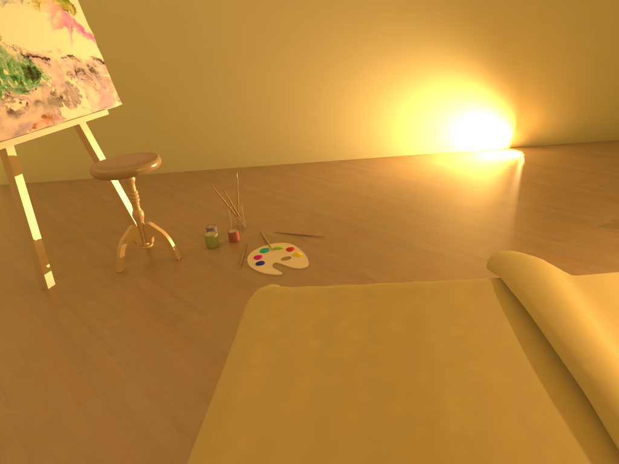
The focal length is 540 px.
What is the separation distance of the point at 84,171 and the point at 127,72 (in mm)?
964

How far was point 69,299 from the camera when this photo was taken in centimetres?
257

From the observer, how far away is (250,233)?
3102 millimetres

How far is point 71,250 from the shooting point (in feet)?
10.3

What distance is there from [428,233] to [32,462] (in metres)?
2.04

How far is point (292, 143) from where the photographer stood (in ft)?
14.1

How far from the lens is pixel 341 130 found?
166 inches

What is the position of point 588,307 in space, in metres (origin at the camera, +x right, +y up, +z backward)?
(0.69, -0.19, -1.32)

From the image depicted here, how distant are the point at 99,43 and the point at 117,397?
3.17 meters

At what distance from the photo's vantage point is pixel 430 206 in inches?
126

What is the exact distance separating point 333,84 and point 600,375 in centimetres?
340

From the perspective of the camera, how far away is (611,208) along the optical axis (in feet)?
9.57

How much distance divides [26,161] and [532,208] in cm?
401

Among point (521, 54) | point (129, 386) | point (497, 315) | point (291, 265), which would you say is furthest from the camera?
point (521, 54)

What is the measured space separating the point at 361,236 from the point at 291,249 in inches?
15.5

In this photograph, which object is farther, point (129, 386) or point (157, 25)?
point (157, 25)

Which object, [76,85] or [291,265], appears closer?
[291,265]

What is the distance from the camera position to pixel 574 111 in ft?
13.1

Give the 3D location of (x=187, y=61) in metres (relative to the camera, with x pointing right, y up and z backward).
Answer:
(-0.94, 1.31, -4.11)

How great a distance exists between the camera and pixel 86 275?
110 inches

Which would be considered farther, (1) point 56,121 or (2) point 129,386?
(1) point 56,121

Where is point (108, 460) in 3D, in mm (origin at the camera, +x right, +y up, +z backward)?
(-600, -682, -1601)

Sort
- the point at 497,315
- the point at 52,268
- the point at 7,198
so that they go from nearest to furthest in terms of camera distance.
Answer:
the point at 497,315 → the point at 52,268 → the point at 7,198
